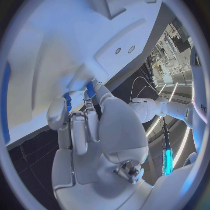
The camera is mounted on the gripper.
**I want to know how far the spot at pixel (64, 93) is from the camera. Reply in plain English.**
The spot at pixel (64, 93) is at a depth of 4.2 inches.

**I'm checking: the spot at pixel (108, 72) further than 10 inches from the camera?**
nope

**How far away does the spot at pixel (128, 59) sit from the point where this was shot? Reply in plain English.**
The camera sees the spot at pixel (128, 59) at a depth of 6.2 inches.

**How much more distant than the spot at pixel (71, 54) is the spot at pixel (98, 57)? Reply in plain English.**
The spot at pixel (98, 57) is more remote from the camera than the spot at pixel (71, 54) by 1.1 inches.

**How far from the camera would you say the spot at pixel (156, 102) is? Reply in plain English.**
The distance between the lens and the spot at pixel (156, 102) is 10.4 inches.

